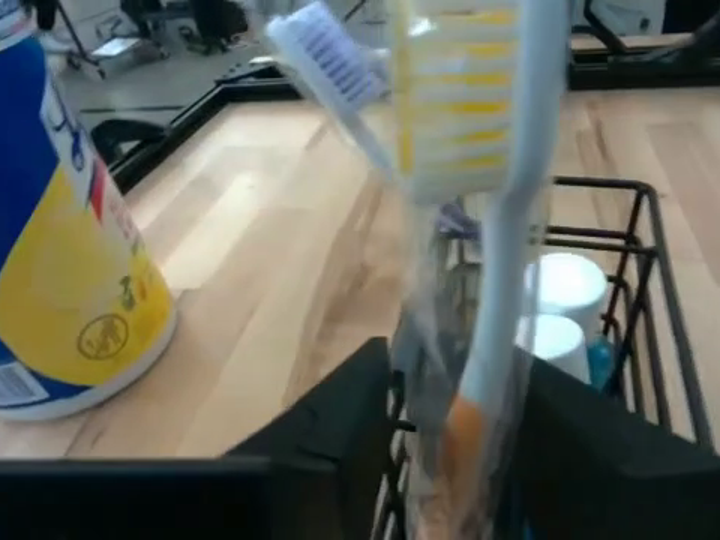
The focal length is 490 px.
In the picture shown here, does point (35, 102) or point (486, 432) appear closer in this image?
point (486, 432)

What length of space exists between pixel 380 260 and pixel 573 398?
0.246 m

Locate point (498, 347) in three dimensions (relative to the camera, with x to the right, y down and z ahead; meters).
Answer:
(0.023, 0.013, 0.079)

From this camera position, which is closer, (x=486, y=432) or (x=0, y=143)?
(x=486, y=432)

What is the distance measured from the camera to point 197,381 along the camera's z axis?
10.18 inches

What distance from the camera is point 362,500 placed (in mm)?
74

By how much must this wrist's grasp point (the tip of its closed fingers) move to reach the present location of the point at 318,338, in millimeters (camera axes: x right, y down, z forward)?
(-40, 17, 161)

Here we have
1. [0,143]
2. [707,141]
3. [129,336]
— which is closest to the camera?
[0,143]

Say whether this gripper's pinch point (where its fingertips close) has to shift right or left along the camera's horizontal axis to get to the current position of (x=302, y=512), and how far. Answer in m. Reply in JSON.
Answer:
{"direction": "left", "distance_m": 0.023}

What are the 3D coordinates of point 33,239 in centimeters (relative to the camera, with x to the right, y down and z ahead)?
(-13.6, -1.3, 21.2)

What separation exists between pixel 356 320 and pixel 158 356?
0.111m

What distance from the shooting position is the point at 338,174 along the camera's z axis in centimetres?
42.1

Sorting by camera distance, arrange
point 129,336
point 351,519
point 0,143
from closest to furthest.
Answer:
point 351,519 → point 0,143 → point 129,336

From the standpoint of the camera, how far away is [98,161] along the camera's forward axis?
24.3 cm

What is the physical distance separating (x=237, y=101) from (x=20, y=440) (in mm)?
449

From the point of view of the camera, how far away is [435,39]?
69 millimetres

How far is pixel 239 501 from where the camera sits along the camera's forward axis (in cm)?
3.6

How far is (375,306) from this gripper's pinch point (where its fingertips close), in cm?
17.5

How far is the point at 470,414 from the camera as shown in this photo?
8.5cm

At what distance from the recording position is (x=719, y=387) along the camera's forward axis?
207 mm

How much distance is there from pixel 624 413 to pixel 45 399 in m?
0.264

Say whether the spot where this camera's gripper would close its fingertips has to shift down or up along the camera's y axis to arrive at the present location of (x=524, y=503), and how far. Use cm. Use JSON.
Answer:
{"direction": "down", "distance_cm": 2.1}

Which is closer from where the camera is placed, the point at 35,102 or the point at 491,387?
the point at 491,387

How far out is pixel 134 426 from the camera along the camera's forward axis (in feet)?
0.795

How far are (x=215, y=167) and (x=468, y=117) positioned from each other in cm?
43.2

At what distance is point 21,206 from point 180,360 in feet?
0.357

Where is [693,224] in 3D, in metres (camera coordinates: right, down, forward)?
(0.219, -0.030, 0.301)
